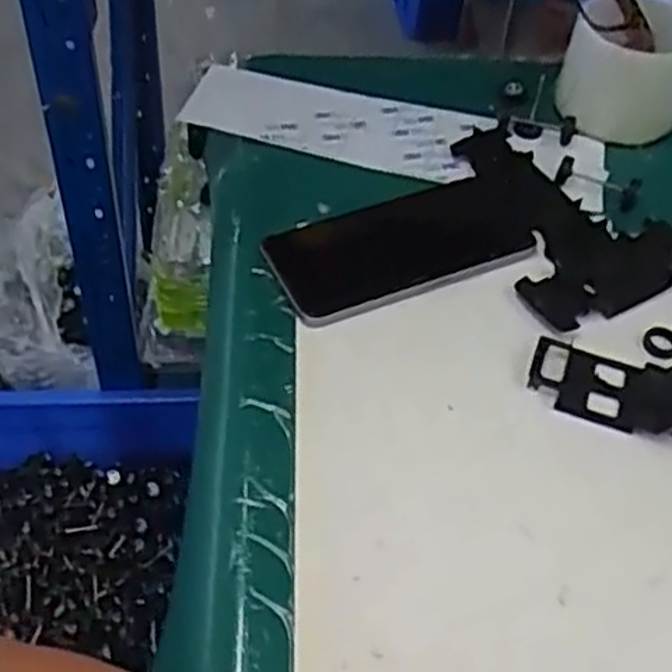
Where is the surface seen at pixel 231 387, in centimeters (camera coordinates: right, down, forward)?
(-5.7, 2.8, 47.9)

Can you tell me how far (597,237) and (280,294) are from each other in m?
0.21

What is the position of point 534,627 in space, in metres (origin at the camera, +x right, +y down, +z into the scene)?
(0.089, 0.132, 0.406)

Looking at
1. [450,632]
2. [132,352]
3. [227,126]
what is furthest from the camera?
[132,352]

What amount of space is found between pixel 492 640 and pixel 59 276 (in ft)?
3.33

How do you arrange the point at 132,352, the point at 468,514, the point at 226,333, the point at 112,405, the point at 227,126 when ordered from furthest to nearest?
the point at 132,352, the point at 112,405, the point at 227,126, the point at 226,333, the point at 468,514

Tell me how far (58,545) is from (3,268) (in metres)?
0.42

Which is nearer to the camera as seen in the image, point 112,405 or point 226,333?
point 226,333

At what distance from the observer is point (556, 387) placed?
19.15 inches

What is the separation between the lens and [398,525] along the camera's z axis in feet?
1.43

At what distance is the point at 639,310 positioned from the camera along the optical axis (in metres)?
0.53

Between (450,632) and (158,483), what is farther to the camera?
(158,483)

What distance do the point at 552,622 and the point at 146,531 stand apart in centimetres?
65.5

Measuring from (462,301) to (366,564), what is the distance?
0.583 ft

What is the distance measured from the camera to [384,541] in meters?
0.43

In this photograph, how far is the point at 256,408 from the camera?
1.536 feet

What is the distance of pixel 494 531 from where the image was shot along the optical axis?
442 mm

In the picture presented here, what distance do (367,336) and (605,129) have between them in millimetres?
255

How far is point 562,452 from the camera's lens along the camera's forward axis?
472 millimetres

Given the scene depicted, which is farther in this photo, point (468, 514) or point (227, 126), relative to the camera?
point (227, 126)

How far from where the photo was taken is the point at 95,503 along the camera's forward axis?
3.313 feet

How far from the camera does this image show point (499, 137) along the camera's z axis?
62.4 centimetres

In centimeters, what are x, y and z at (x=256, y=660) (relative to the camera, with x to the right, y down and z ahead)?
(-3.5, 14.1, 38.5)
